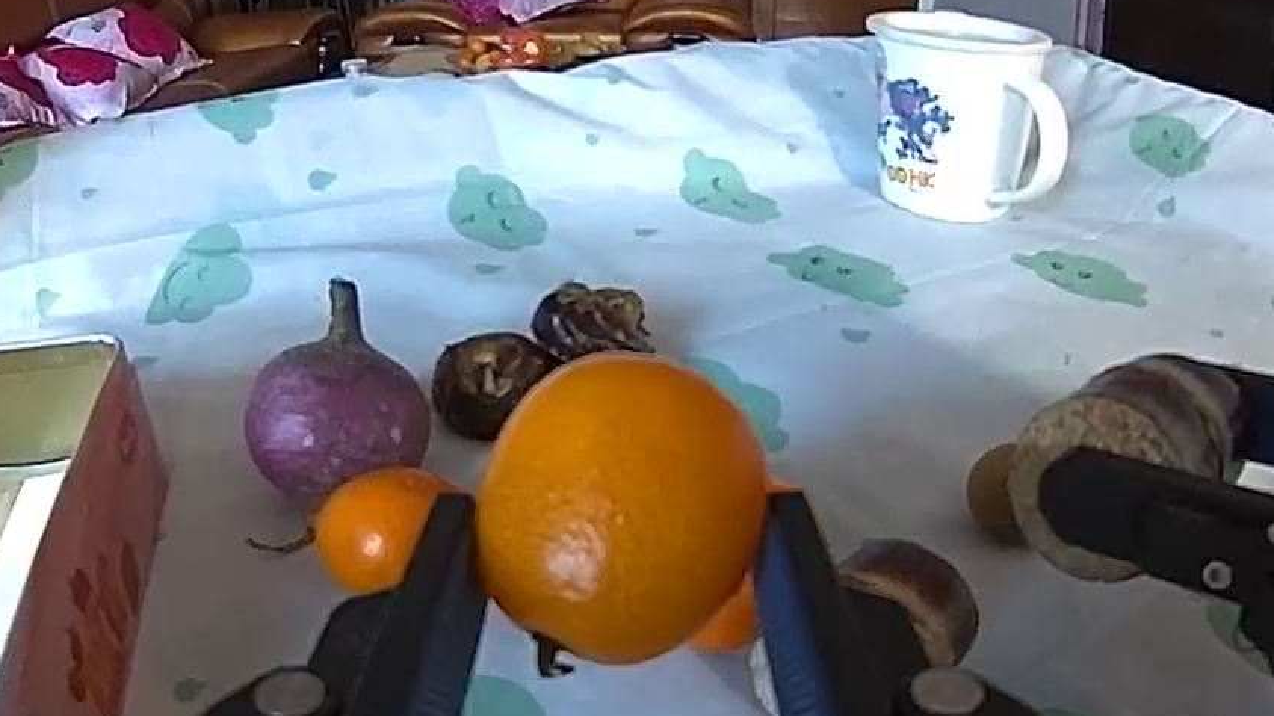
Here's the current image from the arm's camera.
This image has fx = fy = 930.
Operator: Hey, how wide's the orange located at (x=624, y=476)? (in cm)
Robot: 3.4 cm.
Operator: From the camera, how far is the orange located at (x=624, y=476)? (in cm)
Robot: 10.2 cm.
